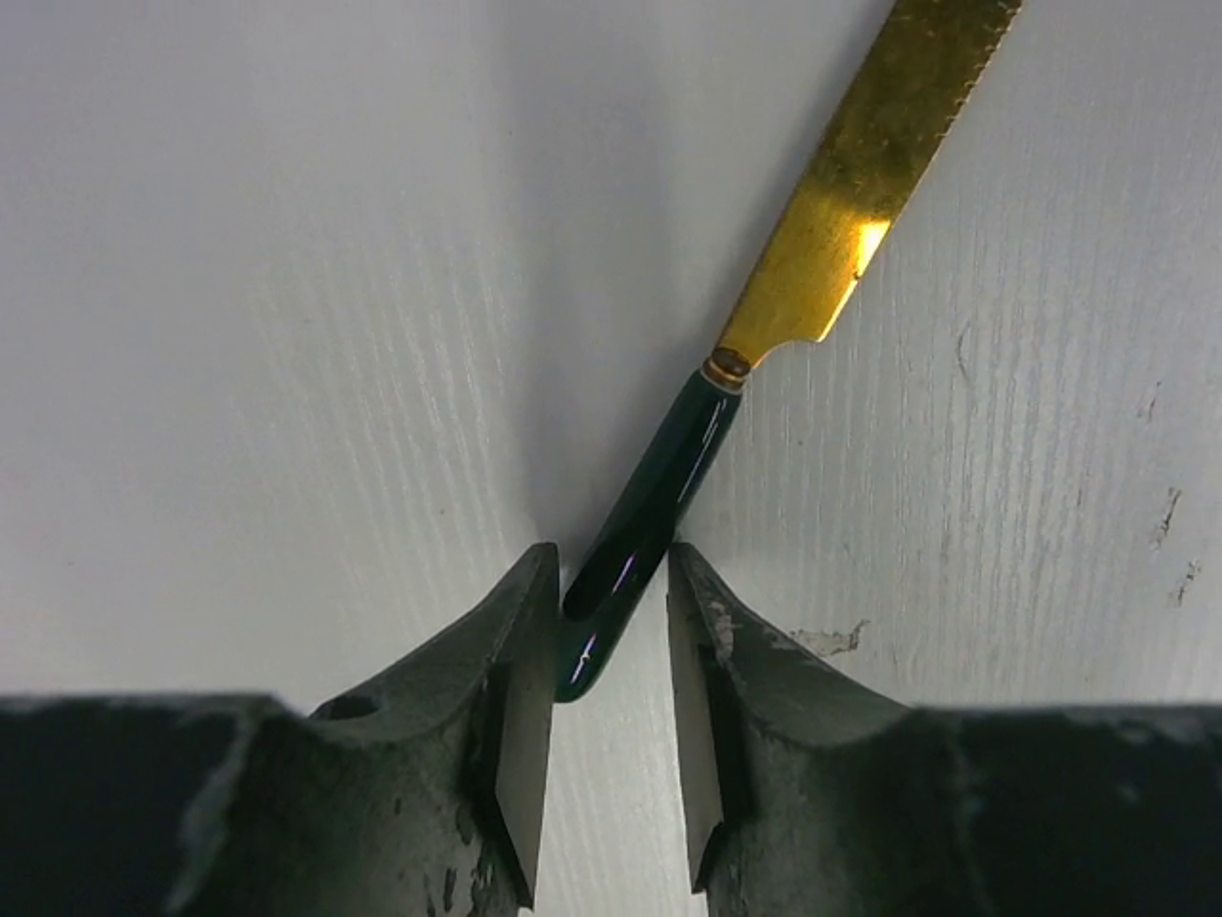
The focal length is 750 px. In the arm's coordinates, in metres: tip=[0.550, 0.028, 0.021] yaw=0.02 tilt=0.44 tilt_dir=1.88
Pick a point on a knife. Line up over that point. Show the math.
Knife: at (930, 48)
Where the gripper would land: (610, 553)
Gap right in the image ≈ 0.046 m
Gap up in the image ≈ 0.088 m
Image right, in the arm's axes = (cos(yaw), sin(yaw)) = (cos(0.02), sin(0.02)) = (1.000, 0.020)
Image up, in the arm's axes = (-sin(yaw), cos(yaw)) = (-0.020, 1.000)
Move = gap right * image right + gap up * image up = 0.046 * (1.000, 0.020) + 0.088 * (-0.020, 1.000) = (0.044, 0.089) m
Target = tip + move = (0.550, 0.028) + (0.044, 0.089) = (0.594, 0.117) m
Distance to move = sqrt(0.044^2 + 0.089^2) = 0.099 m
Lined up before the move (within 0.02 m)? 0.099 >= 0.02, so no
